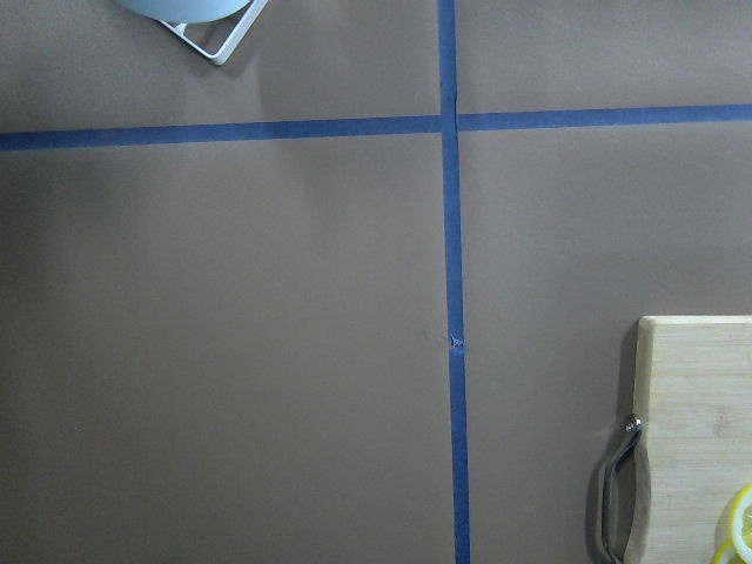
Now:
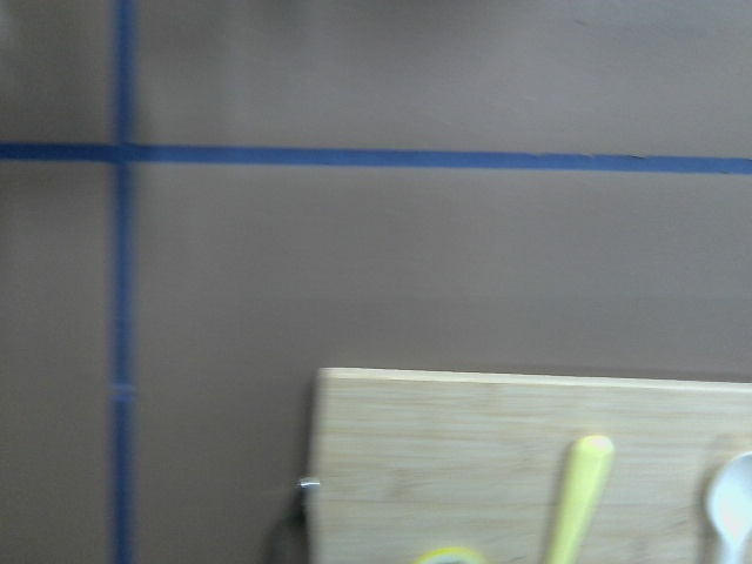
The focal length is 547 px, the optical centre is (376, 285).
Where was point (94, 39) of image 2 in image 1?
[420, 15]
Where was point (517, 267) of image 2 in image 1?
out of view
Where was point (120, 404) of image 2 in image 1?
[453, 360]
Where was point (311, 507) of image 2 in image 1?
[645, 444]
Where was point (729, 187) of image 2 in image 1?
out of view
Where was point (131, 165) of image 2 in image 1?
[454, 133]
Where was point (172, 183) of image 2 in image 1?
[494, 147]
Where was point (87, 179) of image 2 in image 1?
[417, 149]
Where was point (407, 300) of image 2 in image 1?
[716, 244]
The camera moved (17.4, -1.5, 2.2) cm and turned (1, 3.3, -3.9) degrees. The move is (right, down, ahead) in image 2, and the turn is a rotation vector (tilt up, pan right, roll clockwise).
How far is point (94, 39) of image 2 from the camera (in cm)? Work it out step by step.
Same point in image 1: (420, 15)
Lens distortion: small
Corrected for the turn = (420, 15) rotated by (-1, -3.3, 3.9) degrees = (406, 30)
Disparity in x = 406 - 94 = 312 px
Pixels from centre = 406 - 376 = 30 px
Depth = (focal length × move right - pixels from centre × move ahead) / disparity = (547 × 17.4 - 30 × 2.2) / 312 = (9517.8 - 66) / 312 = 9451.8 / 312 = 30.3 cm
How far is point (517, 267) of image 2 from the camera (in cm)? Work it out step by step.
Same point in image 1: out of view, so can't triangulate
Depth by eye ≈ 33.2 cm
